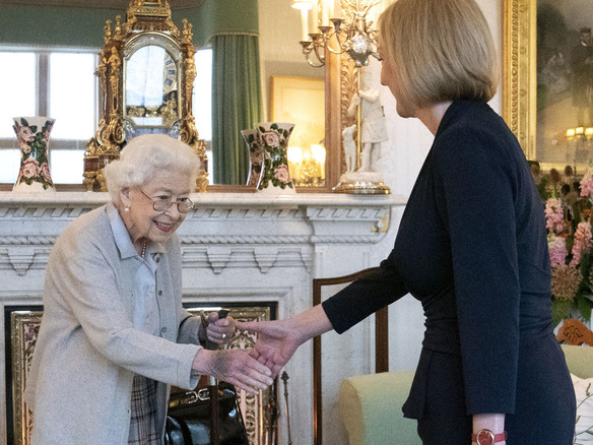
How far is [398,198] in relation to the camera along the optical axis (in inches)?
159

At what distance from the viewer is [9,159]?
12.7 feet

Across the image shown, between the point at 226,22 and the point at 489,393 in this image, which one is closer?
the point at 489,393

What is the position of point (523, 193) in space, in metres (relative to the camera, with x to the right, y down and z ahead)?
(0.40, -0.05, 1.46)

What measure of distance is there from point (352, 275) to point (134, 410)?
1.78 metres

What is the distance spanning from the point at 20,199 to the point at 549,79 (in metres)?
2.80

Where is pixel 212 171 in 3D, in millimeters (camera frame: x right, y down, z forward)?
(-412, -252, 4100)

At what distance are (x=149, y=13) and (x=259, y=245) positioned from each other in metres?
1.23

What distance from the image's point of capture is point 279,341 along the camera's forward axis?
218cm

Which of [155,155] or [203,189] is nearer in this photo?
[155,155]

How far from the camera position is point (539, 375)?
148cm

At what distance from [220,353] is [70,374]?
16.5 inches

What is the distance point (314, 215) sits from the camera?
4.04m

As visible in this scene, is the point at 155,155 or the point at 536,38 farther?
the point at 536,38

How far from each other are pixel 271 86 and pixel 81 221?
207 cm

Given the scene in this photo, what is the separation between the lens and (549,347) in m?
1.52

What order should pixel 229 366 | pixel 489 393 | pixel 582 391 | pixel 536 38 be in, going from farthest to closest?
pixel 536 38 → pixel 582 391 → pixel 229 366 → pixel 489 393

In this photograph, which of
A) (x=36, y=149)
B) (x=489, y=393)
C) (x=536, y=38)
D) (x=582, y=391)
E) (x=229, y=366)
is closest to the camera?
(x=489, y=393)

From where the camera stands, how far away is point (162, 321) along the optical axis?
236cm

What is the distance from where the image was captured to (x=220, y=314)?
94.4 inches

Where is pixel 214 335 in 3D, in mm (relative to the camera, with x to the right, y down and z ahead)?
(-240, 333, 2455)

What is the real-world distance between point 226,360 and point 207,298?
6.94 feet

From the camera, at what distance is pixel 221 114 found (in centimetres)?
410
